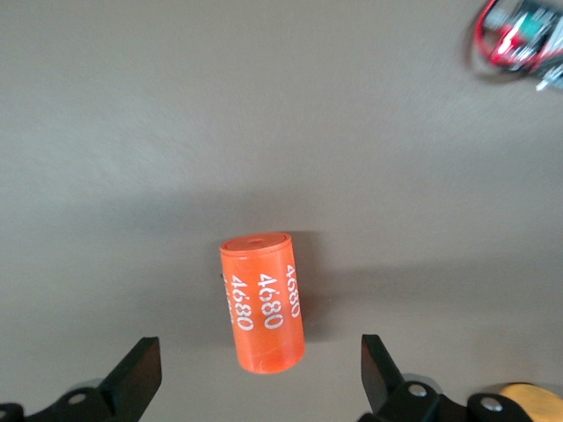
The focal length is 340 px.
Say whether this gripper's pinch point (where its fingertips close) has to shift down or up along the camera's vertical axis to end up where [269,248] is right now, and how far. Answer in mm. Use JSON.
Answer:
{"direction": "up", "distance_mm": 43}

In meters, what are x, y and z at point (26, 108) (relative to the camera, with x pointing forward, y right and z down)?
(0.246, -0.188, -0.078)

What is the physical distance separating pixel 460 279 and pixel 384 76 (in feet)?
0.461

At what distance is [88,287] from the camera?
265mm

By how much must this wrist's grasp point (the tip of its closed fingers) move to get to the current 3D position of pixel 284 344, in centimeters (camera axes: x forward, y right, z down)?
(4.5, 1.1, 1.7)

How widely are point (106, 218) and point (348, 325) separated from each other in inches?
7.64

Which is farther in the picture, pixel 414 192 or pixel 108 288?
pixel 108 288

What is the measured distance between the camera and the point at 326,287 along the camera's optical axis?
9.42 inches

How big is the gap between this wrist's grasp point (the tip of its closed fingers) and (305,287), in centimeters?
8.2

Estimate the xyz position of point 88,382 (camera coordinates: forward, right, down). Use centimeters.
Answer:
(28.0, -16.2, 13.9)

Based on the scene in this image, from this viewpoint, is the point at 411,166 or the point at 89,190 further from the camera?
the point at 89,190

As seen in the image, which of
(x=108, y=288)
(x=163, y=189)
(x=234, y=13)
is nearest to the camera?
(x=234, y=13)

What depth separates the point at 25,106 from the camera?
0.246 metres

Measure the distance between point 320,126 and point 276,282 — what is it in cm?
10.3

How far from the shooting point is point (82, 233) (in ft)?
0.846

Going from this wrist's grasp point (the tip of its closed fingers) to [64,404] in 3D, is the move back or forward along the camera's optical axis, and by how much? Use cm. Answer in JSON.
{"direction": "back", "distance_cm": 6.4}

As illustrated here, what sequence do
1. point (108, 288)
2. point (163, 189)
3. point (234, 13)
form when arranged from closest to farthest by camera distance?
point (234, 13), point (163, 189), point (108, 288)

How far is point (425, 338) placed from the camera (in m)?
0.235

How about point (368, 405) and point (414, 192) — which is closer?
point (414, 192)

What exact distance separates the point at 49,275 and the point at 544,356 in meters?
0.365

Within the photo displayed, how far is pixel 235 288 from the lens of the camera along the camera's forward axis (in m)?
0.206

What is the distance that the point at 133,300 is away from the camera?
0.262m

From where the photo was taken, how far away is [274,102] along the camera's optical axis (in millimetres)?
221

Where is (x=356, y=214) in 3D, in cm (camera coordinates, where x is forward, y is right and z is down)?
(22.7, 4.8, 0.0)

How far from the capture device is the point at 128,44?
228mm

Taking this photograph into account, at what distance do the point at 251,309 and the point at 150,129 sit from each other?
0.463 ft

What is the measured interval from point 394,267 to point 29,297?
0.287 metres
